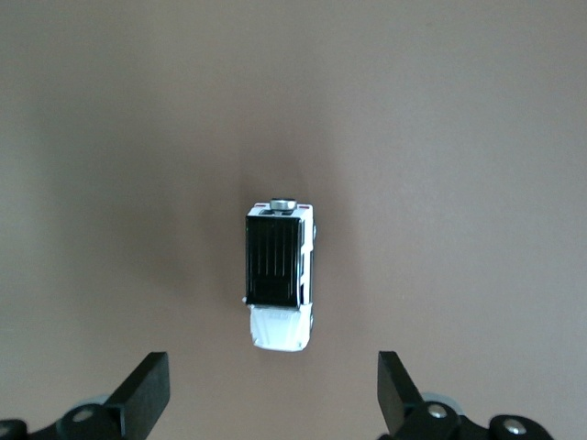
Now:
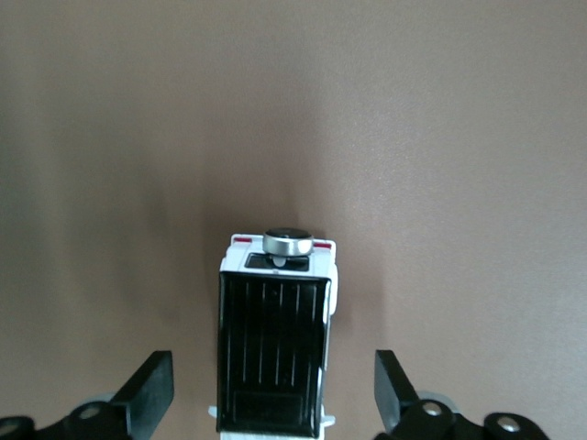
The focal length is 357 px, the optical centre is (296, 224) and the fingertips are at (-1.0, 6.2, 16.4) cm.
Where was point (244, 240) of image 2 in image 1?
[261, 205]
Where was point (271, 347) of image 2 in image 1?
[271, 254]
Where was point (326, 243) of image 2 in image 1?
[306, 206]
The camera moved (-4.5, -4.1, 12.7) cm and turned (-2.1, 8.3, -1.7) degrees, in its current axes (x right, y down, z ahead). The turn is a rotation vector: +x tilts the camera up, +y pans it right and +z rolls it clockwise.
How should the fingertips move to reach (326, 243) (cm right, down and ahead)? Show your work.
Match in image 1: (306, 206)
Lens distortion: small
With the camera's turn undone = (306, 206) rotated by (2.1, -8.3, 1.7) degrees = (255, 192)
Parallax in x = 255 - 326 = -71 px
Pixels from centre = 255 - 296 = -41 px
Depth = (focal length × move right - pixels from centre × move ahead) / parallax = (357 × (-4.5) - (-41) × 12.7) / (-71) = (-1606.5 - (-520.7)) / (-71) = -1085.8 / (-71) = 15.3 cm
Right of the camera = (x - centre x) × depth / focal length = (326 - 296) × 15.3 / 357 = 1.3 cm
Down from the camera = (y - centre y) × depth / focal length = (243 - 224) × 15.3 / 357 = 0.8 cm
From the fingertips = (right, down, depth) - fingertips = (1.3, 0.8, 15.3) - (-1.0, 6.2, 16.4) = (2.3, -5.4, -1.1) cm
If I closed now, would that point be between the fingertips? no
